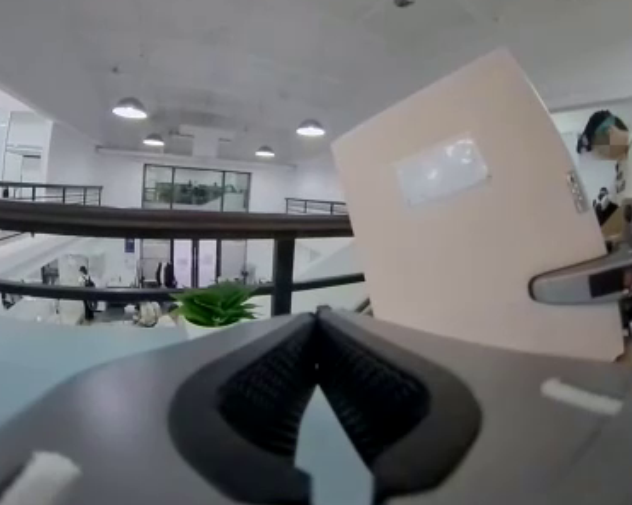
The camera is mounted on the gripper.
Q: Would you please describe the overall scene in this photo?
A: The photo looks out past dark gripper jaws from an upper level of a bright, white-walled indoor space, with a dark railing ahead and a leafy green plant in a white pot near it. On the right, a large pale beige panel with a whitish label stands tilted, next to a gripper-like tool and a partly visible person whose face is pixelated. Beyond the railing there are hanging lamps, an upper window and people on the floor below.
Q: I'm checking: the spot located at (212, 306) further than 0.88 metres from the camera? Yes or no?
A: No.
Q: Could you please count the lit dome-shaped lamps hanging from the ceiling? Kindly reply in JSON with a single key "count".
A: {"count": 4}
